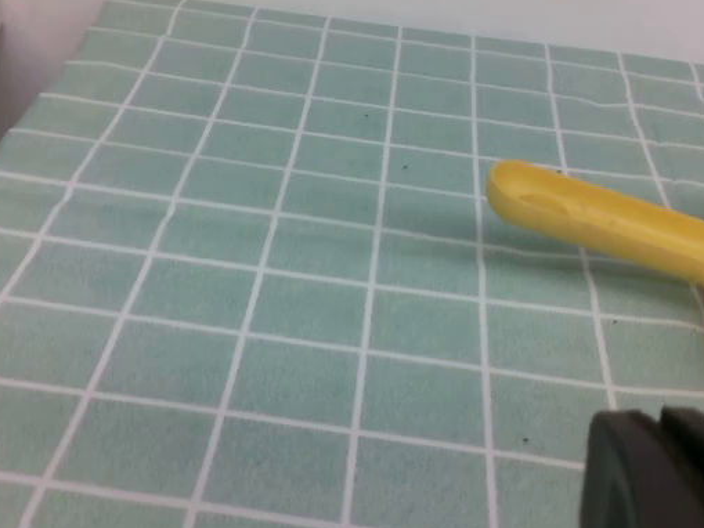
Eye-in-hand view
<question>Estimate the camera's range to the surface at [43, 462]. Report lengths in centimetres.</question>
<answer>About 29.6 cm.</answer>
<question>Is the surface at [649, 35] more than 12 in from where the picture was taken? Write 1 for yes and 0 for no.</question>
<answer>1</answer>
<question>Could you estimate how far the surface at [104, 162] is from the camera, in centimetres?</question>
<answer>Roughly 44.0 cm from the viewpoint.</answer>
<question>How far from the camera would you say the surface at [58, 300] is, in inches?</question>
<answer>Somewhere near 14.1 in.</answer>
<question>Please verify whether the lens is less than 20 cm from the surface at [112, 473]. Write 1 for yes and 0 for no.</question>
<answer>0</answer>
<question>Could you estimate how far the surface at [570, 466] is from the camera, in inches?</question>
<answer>About 12.6 in from the camera.</answer>
